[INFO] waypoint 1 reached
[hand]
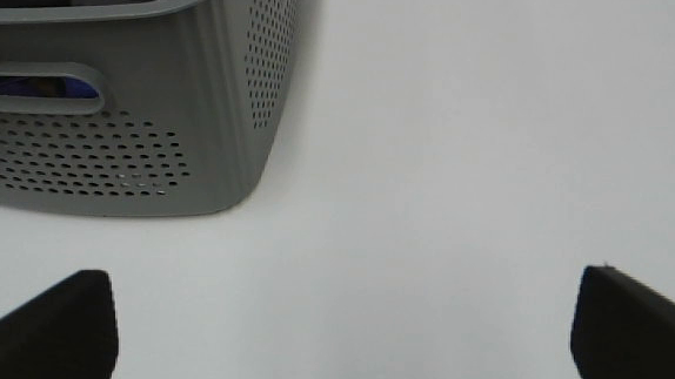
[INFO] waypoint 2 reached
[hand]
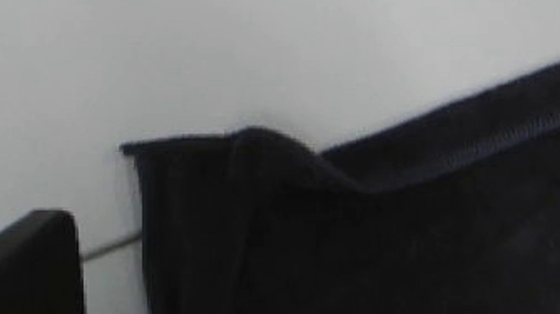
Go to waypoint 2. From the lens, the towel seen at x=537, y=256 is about 32.5 centimeters away.
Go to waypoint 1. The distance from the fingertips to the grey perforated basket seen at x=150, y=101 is 23.7 centimeters.
